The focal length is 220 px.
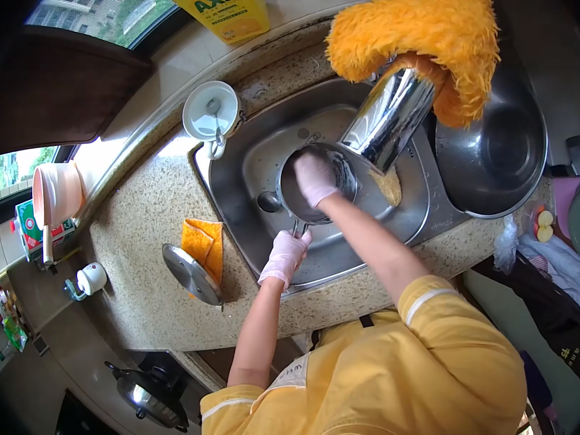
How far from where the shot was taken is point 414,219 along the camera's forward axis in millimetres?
429

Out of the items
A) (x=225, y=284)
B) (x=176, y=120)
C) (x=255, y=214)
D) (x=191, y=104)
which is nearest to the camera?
(x=191, y=104)

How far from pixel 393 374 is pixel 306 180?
0.376 meters

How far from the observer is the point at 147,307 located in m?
0.578

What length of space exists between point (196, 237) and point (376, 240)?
35.6 centimetres

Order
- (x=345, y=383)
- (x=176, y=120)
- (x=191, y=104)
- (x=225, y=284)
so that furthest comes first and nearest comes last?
(x=225, y=284)
(x=176, y=120)
(x=191, y=104)
(x=345, y=383)

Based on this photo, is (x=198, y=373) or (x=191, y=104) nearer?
(x=191, y=104)

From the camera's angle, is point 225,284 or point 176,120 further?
point 225,284

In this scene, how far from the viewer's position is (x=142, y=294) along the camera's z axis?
56.4cm

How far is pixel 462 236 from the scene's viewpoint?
0.365m

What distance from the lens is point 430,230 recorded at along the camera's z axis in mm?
390

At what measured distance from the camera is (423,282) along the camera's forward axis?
0.227 meters

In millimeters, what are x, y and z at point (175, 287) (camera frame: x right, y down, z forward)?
(-310, 184, 520)

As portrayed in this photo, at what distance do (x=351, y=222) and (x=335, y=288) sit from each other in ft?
0.515

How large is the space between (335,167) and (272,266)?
11.90 inches

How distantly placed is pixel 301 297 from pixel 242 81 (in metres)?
0.456

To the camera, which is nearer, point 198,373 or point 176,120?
point 176,120

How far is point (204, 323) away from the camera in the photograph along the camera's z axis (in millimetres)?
537

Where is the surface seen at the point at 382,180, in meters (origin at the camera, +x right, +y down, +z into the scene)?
(0.226, -0.094, 0.511)

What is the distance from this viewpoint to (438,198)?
1.205ft

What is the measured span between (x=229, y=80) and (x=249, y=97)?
0.051 m

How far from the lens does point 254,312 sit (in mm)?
359

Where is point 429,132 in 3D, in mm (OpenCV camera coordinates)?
(359, -226, 465)
